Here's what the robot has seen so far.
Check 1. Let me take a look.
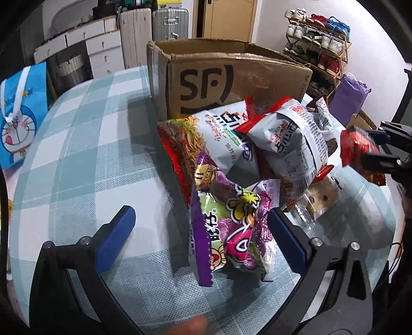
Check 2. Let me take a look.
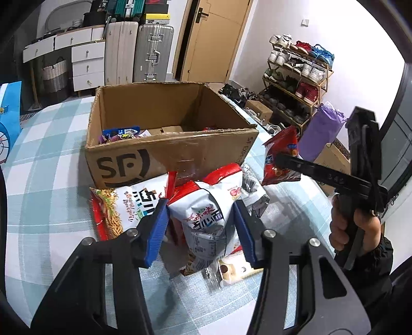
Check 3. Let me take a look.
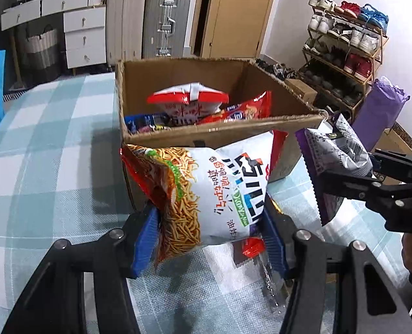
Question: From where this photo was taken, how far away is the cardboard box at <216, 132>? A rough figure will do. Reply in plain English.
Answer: That's 16 cm.

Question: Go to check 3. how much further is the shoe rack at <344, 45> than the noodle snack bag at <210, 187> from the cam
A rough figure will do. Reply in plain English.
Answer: The shoe rack at <344, 45> sits 109 cm further back.

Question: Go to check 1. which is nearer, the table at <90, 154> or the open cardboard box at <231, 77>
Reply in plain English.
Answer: the open cardboard box

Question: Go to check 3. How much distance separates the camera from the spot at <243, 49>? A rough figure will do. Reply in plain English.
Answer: The depth is 220 cm.

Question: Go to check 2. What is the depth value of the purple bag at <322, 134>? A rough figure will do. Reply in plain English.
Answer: Maybe 116 cm.

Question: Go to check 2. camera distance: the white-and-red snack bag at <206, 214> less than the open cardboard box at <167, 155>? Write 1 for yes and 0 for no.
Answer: 1

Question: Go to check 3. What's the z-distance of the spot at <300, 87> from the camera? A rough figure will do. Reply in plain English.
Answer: Looks like 145 cm.

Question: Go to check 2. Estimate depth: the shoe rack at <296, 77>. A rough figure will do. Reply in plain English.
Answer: Depth: 137 cm.

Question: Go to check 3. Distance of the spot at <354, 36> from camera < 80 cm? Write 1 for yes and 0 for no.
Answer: 0

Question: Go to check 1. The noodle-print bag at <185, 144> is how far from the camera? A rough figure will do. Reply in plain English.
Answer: 15 cm from the camera.

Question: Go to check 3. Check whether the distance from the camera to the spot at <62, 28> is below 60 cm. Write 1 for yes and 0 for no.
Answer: 0

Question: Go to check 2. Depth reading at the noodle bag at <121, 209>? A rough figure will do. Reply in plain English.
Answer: Looks like 15 cm.

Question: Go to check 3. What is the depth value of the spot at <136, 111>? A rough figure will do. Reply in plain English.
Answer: The spot at <136, 111> sits about 29 cm away.

